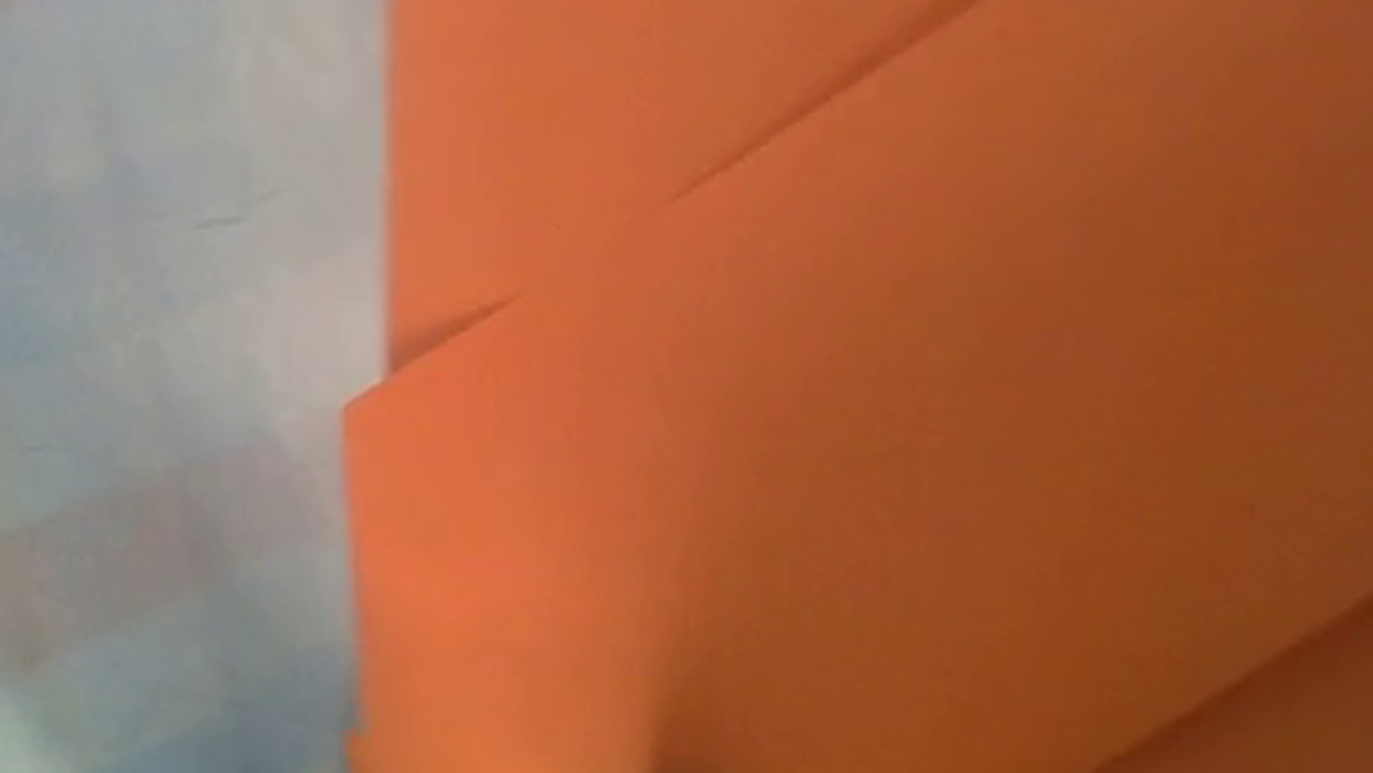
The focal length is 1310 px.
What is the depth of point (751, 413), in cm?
7.6
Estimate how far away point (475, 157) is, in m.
0.088
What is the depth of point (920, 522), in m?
0.070
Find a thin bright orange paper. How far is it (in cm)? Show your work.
Location: (1265, 243)
Edges: (932, 35), (1312, 626)
Apparent span = √((1312 - 932)² + (626 - 35)²) = 703 px
True span ≈ 3.1 cm
Depth = focal length × true span / apparent span = 1310 × 3.1 / 703 = 5.8 cm
